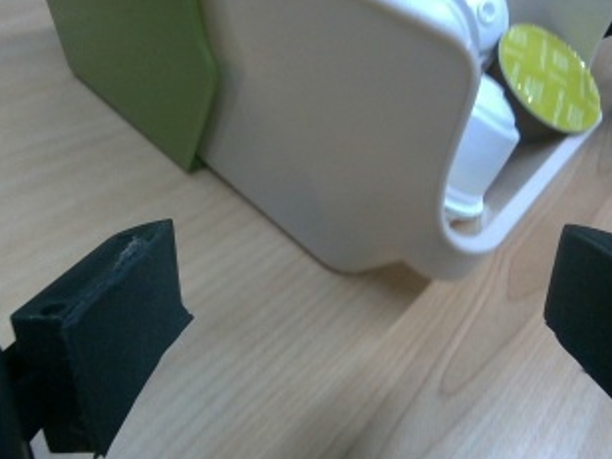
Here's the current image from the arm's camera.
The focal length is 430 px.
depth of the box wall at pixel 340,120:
5.2 inches
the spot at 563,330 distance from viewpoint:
3.3 inches
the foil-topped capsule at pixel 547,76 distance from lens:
6.8 inches
